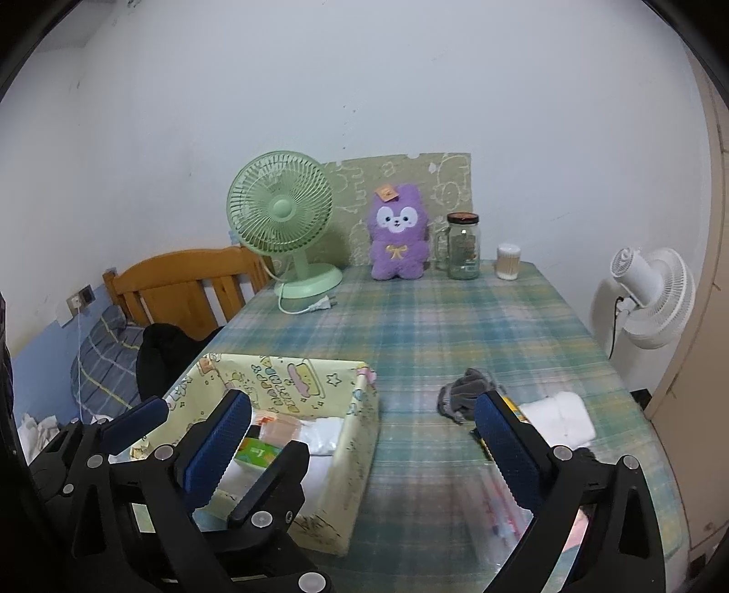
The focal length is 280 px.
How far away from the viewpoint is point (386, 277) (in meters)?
0.633

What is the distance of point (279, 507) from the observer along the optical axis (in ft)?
0.253

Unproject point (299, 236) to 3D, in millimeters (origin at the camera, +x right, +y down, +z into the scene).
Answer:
(-123, -154, 532)

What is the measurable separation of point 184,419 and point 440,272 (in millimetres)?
590

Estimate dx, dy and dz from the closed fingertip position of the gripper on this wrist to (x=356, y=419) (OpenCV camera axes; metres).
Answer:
(-0.006, 0.042, 0.070)

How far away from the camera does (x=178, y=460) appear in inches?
2.46

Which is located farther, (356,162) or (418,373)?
(356,162)

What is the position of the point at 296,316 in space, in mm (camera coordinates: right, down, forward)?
(-129, 4, 547)

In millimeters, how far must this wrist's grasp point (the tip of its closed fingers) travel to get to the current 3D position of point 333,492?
77

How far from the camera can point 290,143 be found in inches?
23.62

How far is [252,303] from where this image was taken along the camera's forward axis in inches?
24.77

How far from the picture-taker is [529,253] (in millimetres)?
640

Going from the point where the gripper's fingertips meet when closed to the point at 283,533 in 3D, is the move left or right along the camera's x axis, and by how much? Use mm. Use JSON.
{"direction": "left", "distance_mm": 26}

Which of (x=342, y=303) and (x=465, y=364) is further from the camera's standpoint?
(x=342, y=303)

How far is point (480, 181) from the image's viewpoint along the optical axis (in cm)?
57.9

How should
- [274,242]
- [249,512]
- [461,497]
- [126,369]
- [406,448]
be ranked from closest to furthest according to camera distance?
[249,512], [461,497], [406,448], [274,242], [126,369]

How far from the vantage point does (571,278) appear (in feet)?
2.108

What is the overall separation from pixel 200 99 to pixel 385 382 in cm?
89.6

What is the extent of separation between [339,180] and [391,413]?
56.0 centimetres

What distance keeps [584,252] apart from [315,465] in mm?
827

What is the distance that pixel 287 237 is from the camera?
0.524 meters

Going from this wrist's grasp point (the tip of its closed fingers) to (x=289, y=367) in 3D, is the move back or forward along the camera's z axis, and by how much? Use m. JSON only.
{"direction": "forward", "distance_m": 0.137}

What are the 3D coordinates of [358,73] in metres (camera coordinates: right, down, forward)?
(-0.009, -0.572, 0.483)

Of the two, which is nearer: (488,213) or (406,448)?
(406,448)

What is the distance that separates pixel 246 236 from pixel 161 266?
590 millimetres

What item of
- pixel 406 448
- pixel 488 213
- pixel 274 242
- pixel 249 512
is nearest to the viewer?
pixel 249 512

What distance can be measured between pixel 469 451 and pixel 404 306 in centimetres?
31.7
